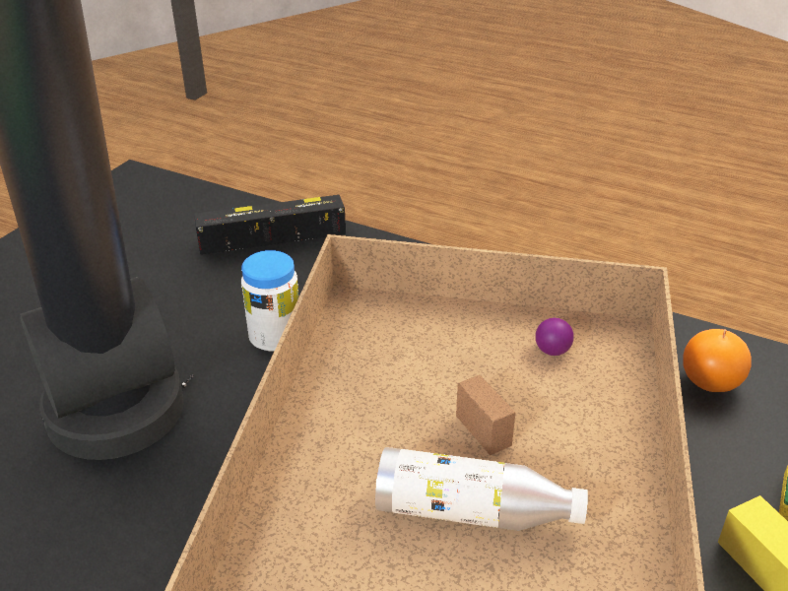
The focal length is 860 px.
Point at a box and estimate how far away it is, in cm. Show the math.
Position in the image: (270, 224)
Edges: (197, 234), (344, 214)
Size in pixels = √((344 − 197)² + (234 − 214)²) = 148 px
Actual size ≈ 19.5 cm
Depth = focal length × actual size / size in pixels = 860 × 19.5 / 148 = 113.3 cm
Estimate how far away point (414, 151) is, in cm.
314.7
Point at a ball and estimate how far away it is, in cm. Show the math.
Position in the image: (554, 336)
Edges: (535, 336), (573, 336)
Size in pixels = 573 − 535 = 38 px
Actual size ≈ 4.2 cm
Depth = focal length × actual size / size in pixels = 860 × 4.2 / 38 = 95.1 cm
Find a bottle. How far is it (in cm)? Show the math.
Position in the image: (473, 491)
Edges: (377, 477), (586, 507)
Size in pixels = √((586 − 377)² + (507 − 477)²) = 211 px
Actual size ≈ 18.5 cm
Depth = focal length × actual size / size in pixels = 860 × 18.5 / 211 = 75.4 cm
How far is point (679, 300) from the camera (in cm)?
241.4
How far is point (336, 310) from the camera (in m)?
1.046
